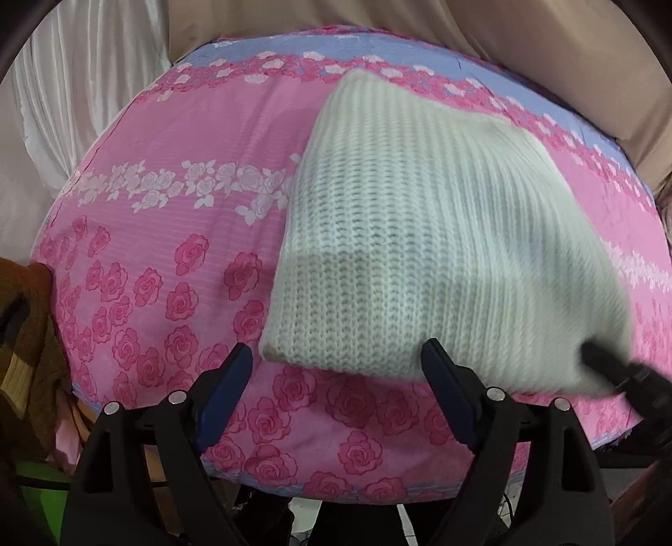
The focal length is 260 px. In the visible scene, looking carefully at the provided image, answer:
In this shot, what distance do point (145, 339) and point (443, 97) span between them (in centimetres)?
46.7

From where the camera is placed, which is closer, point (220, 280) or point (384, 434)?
point (384, 434)

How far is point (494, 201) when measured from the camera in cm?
13.0

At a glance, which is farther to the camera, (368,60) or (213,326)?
(368,60)

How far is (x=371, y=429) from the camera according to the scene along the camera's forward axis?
15.1 cm

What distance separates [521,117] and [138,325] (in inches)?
23.94

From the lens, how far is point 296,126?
0.806 feet

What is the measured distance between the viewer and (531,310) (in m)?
0.119

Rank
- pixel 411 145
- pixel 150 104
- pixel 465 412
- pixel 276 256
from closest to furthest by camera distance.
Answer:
pixel 465 412
pixel 411 145
pixel 276 256
pixel 150 104

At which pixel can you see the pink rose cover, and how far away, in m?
(168, 252), 0.188 m

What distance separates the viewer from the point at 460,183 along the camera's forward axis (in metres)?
0.131

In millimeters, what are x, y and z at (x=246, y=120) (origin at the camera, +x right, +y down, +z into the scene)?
(-105, -175, 250)

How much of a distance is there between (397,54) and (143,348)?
586 millimetres

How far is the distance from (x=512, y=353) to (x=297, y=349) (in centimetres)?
11.5

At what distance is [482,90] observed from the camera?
0.330 m

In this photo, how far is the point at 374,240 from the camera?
12.0cm

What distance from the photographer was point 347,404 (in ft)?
0.517

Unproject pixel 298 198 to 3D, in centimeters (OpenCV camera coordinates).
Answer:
(-2.1, -4.0, 13.7)

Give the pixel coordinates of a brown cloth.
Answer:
[25,319]
